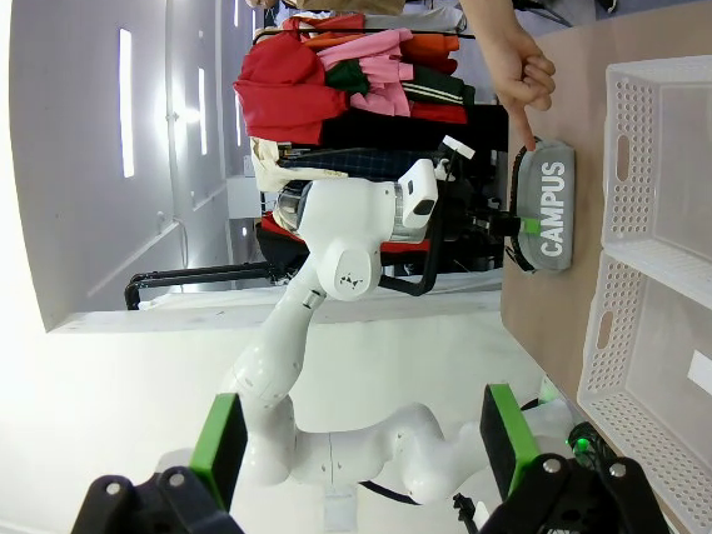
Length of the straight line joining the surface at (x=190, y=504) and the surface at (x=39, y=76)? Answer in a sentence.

The surface at (x=190, y=504) and the surface at (x=39, y=76) are 236 centimeters apart.

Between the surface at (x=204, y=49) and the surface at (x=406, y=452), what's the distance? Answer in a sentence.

Measured in 3D, the distance from the surface at (x=204, y=49) to the surface at (x=406, y=452) is 489 centimeters.

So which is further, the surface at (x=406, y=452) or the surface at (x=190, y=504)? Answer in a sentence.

Between the surface at (x=406, y=452) and the surface at (x=190, y=504), the greater distance from the camera belongs to the surface at (x=406, y=452).

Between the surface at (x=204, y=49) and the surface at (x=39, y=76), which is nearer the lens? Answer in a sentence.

The nearer to the camera, of the surface at (x=39, y=76) and the surface at (x=204, y=49), is the surface at (x=39, y=76).

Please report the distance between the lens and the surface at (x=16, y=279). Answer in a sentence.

The range from the camera to the surface at (x=16, y=279) is 166 centimeters.

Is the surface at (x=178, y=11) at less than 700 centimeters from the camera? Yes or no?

yes

